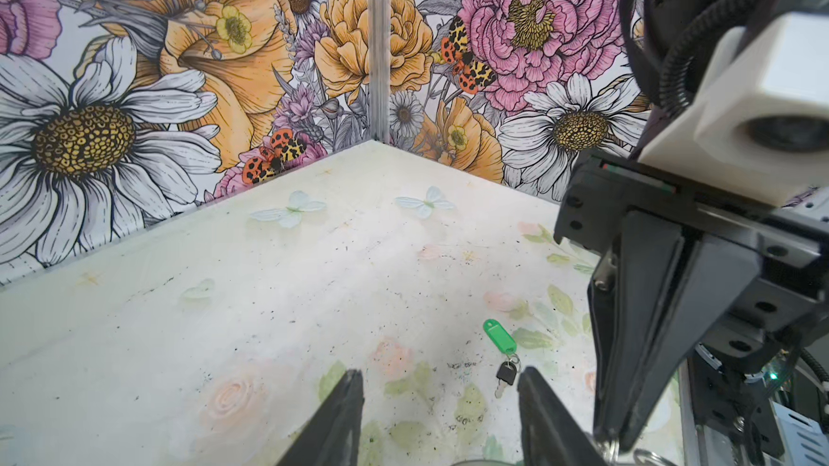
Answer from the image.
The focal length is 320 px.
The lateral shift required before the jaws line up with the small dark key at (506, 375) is 6.7 centimetres to the right.
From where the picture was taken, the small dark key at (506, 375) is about 33.9 centimetres away.
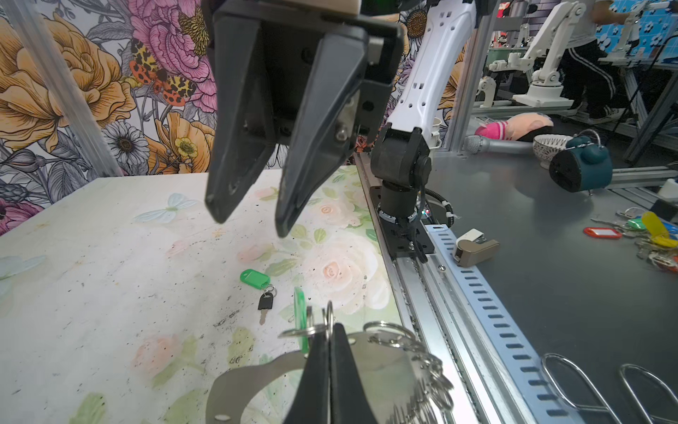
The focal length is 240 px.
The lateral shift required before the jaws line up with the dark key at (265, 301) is 8.7 centimetres to the left.
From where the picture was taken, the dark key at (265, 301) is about 31.4 centimetres away.
